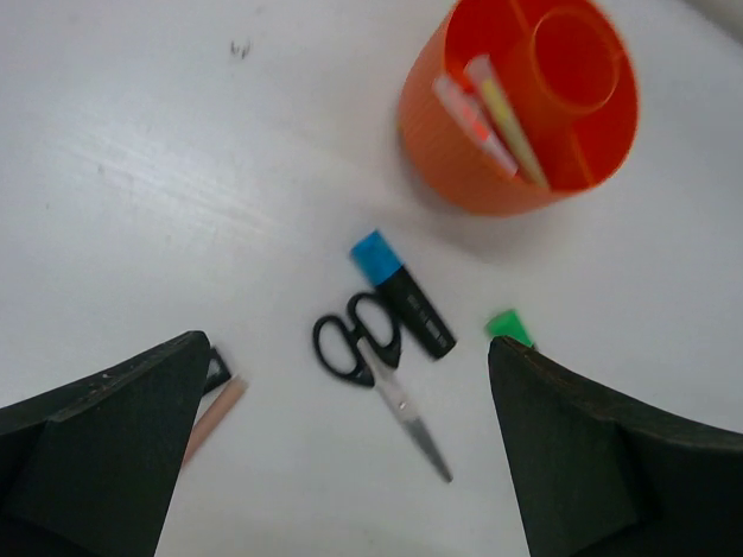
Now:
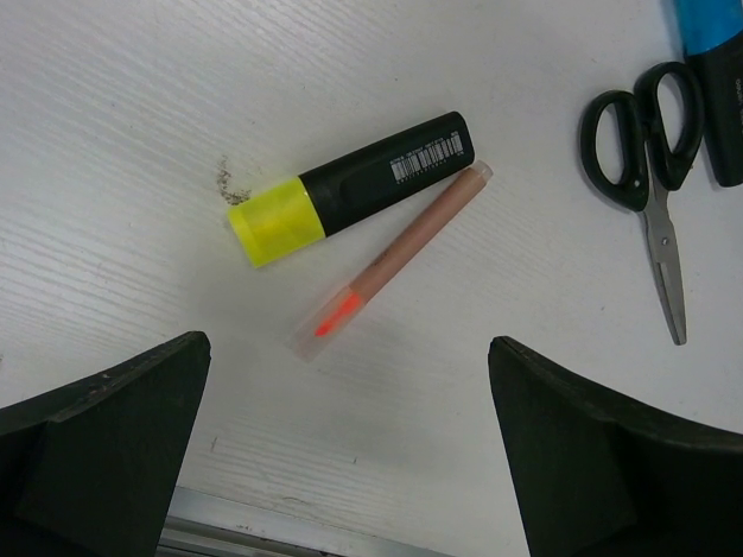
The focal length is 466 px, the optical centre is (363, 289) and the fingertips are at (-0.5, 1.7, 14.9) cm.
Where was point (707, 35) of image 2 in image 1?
[380, 272]
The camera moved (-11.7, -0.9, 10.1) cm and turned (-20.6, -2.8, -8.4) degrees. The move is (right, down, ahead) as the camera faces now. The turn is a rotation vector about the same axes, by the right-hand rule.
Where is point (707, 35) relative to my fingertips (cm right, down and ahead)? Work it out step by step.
In image 1: (380, 272)
Lens distortion: small
Corrected for the turn = (380, 272) rotated by (20.6, 2.8, 8.4) degrees = (421, 99)
Shift in x = 421 − 707 = -286 px
Pixels from centre = 421 − 363 = 58 px
Depth = (focal length × move right − pixels from centre × move ahead) ÷ shift = (466 × (-11.7) − 58 × 10.1) ÷ (-286) = (-5452.2 − 585.8) ÷ (-286) = -6038 ÷ (-286) = 21.1 cm
Right of the camera ≈ 15.8 cm
Down from the camera ≈ -11.7 cm
Offset = (right, down, depth) − fingertips = (15.8, -11.7, 21.1) − (-0.5, 1.7, 14.9) = (16.3, -13.4, 6.2) cm
Between the fingers? no
